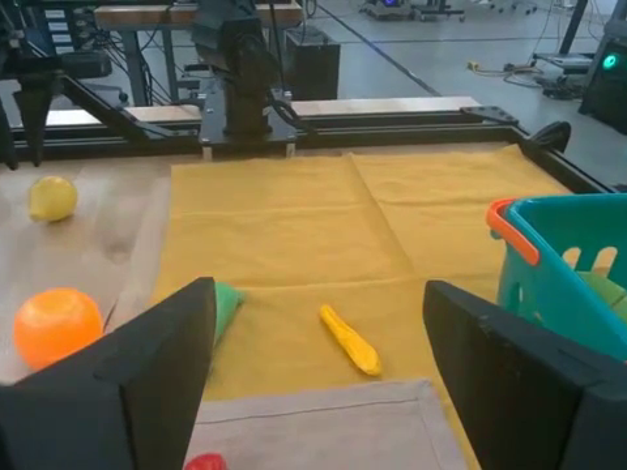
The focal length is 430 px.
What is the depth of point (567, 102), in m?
3.094
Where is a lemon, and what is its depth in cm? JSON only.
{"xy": [52, 196], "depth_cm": 40.4}
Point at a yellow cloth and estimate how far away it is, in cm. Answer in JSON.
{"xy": [316, 230], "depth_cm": 41.1}
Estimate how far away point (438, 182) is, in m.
0.484
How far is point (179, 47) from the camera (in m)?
2.878
